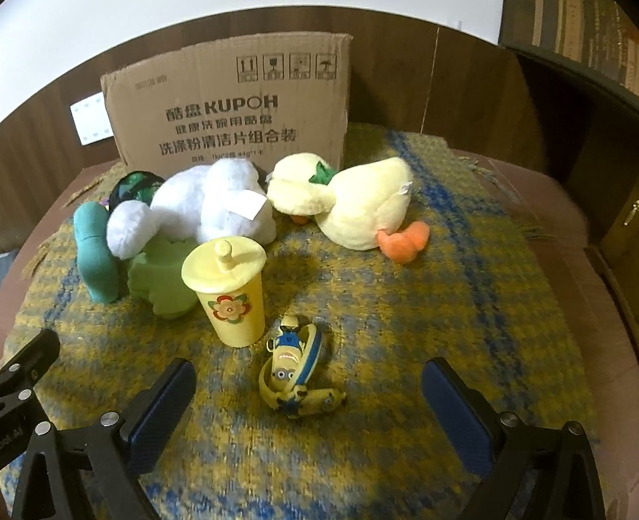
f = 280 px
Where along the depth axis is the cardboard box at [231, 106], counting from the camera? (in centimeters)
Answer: About 21.0 centimeters.
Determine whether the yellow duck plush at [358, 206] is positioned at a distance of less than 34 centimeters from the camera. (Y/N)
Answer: Y
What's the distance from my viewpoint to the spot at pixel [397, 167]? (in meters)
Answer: It's 0.180 meters away.
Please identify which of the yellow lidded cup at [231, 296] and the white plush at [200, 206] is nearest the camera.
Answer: The yellow lidded cup is nearer the lens.
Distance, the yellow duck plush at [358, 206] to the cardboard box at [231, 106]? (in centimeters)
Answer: The distance is about 14.8 centimeters.
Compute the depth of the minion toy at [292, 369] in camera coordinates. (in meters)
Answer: Close to 0.134 meters.
